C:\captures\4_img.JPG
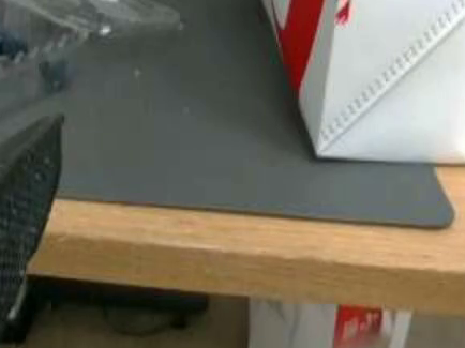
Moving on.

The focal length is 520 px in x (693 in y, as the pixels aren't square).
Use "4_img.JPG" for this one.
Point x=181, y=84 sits 39.7 centimetres from the camera.
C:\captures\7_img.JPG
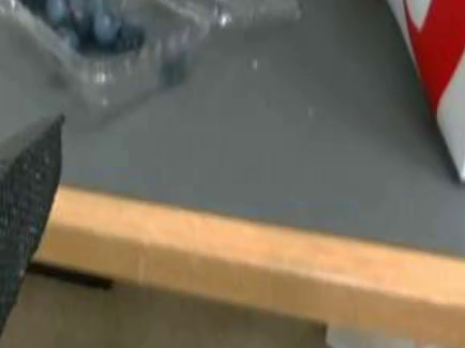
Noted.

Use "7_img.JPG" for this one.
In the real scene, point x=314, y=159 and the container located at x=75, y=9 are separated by 19.5 centimetres, point to point.
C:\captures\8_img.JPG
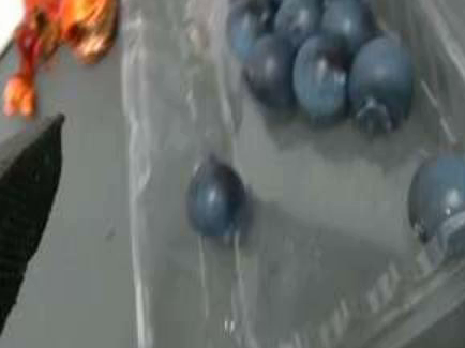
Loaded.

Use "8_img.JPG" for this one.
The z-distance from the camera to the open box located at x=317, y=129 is 18.0 centimetres.
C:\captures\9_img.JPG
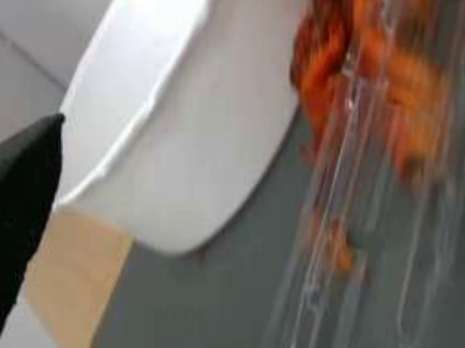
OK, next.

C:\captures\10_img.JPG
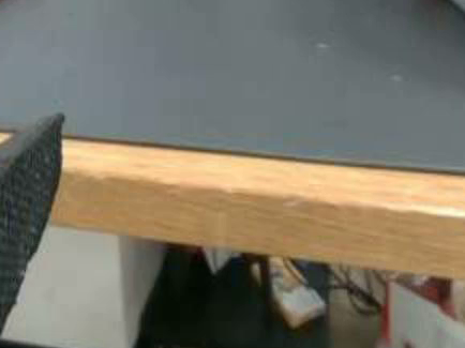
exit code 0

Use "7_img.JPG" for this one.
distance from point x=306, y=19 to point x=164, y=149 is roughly 19.3 centimetres
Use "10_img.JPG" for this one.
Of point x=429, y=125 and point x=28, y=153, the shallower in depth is point x=28, y=153.
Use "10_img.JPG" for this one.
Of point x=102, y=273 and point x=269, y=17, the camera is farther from point x=102, y=273.
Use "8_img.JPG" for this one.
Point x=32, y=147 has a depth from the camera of 10.5 centimetres.
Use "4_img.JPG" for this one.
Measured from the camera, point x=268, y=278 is 27.0 centimetres away.
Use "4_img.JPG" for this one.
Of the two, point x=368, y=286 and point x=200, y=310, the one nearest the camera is point x=368, y=286.
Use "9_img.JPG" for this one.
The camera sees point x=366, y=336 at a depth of 22.4 centimetres.
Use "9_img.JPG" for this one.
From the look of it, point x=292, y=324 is 26.2 centimetres from the camera.
